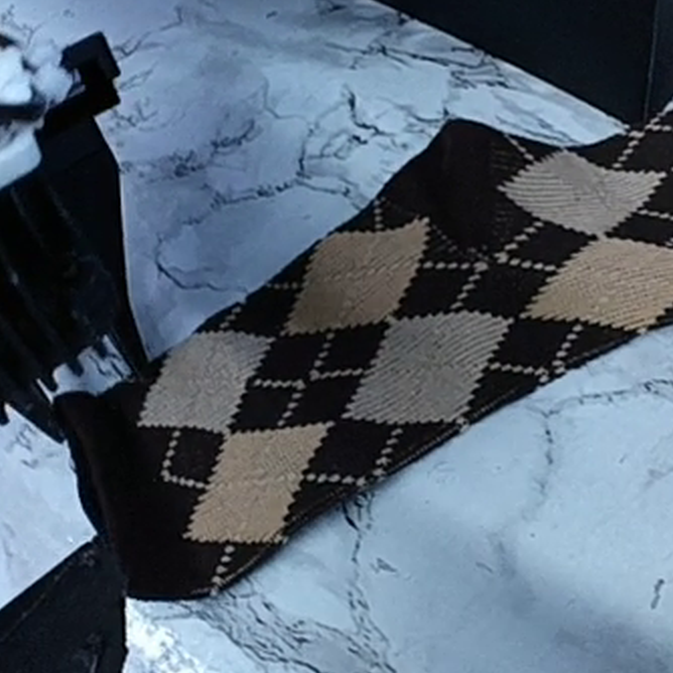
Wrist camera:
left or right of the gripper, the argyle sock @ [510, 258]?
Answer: Right.
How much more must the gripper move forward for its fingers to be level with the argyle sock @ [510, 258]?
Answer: Around 12.4 cm to go.
